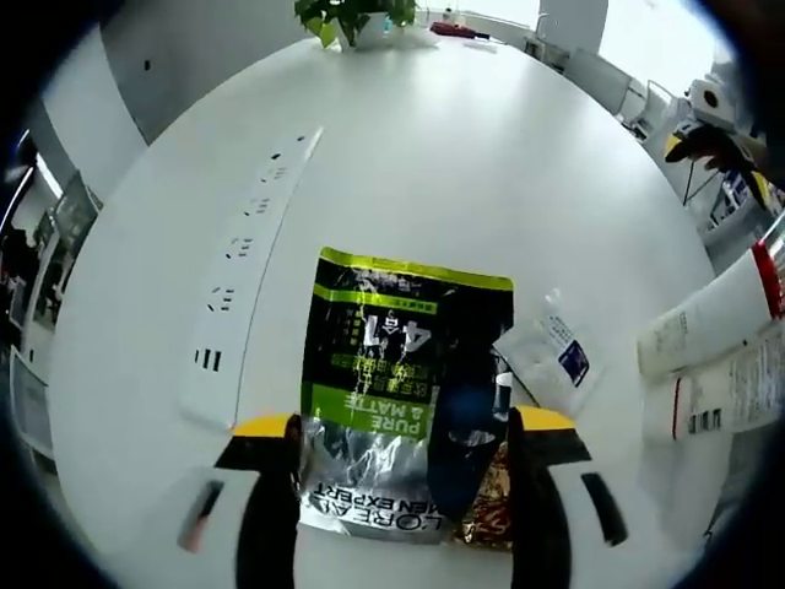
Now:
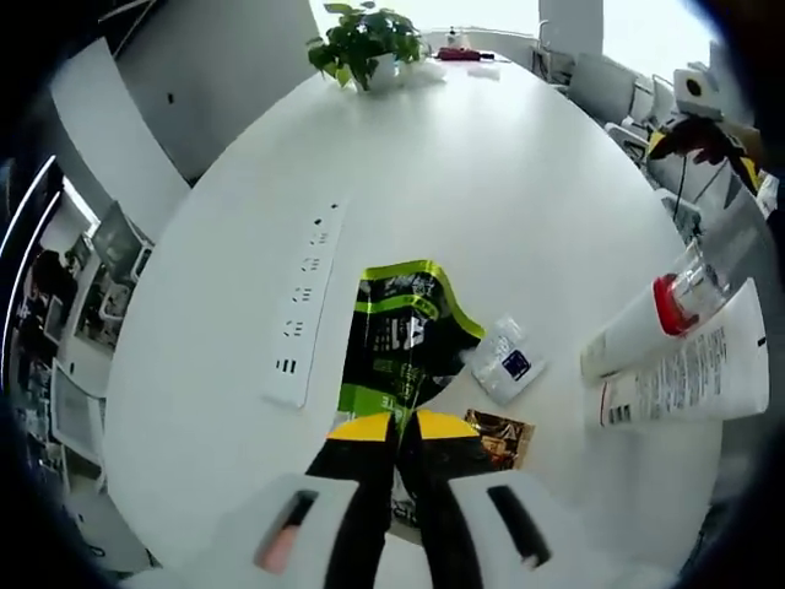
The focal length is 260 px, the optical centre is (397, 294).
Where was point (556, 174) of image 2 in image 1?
[573, 138]
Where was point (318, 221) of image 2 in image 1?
[276, 156]
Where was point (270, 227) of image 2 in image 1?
[216, 170]
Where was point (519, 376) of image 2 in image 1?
[580, 378]
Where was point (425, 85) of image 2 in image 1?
[415, 48]
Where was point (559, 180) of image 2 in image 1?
[579, 144]
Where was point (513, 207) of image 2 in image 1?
[536, 158]
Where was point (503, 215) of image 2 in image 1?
[526, 163]
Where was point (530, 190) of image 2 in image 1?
[551, 146]
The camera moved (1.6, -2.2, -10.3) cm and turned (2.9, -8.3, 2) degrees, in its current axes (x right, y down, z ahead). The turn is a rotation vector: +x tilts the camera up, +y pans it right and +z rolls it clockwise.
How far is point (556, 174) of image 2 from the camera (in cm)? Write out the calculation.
Match in image 1: (573, 138)
Lens distortion: too large to triangulate
Depth by eye ≈ 32.0 cm
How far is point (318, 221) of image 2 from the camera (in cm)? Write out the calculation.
Match in image 1: (276, 156)
Lens distortion: too large to triangulate
Depth by eye ≈ 34.3 cm
